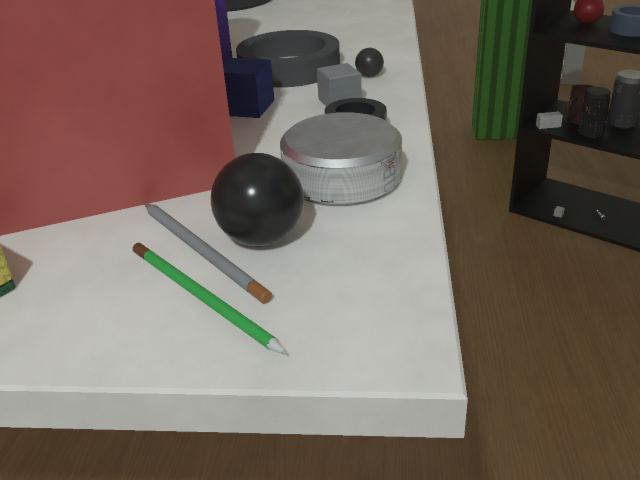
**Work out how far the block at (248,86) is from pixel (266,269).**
Looks like 9.1 inches.

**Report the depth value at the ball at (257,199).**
Roughly 15.7 inches from the viewpoint.

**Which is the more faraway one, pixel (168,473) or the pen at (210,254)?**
Looks like pixel (168,473).

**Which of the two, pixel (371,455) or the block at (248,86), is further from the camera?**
I think pixel (371,455).

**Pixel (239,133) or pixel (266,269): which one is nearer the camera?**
Pixel (266,269) sits closer.

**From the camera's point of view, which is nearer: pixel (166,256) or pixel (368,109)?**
It's pixel (166,256).

